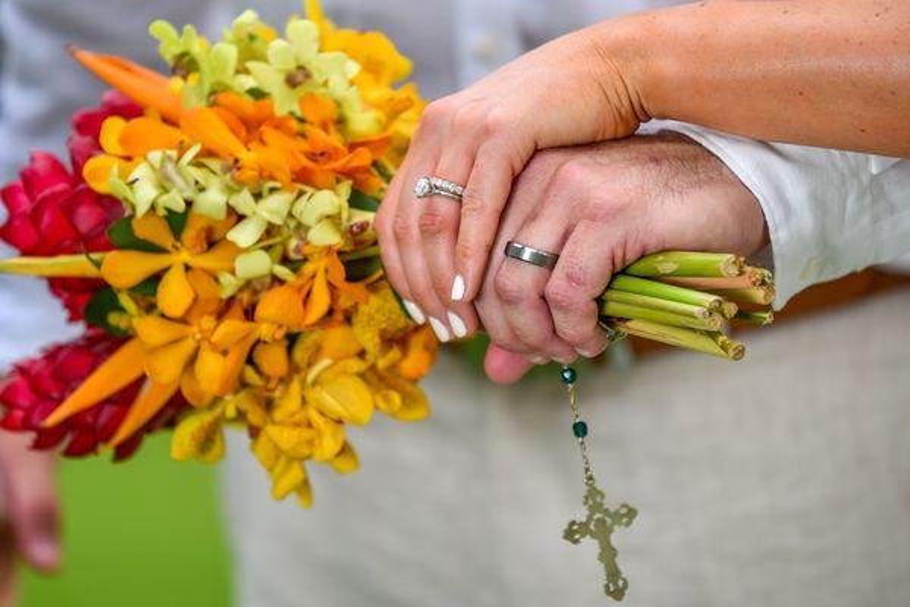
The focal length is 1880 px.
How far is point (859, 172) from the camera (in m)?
0.753
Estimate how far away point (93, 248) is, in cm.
77.8
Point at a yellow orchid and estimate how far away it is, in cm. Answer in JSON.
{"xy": [172, 258], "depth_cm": 75.9}
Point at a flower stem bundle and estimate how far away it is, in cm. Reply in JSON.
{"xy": [689, 301], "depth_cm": 69.3}
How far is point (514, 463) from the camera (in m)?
0.957
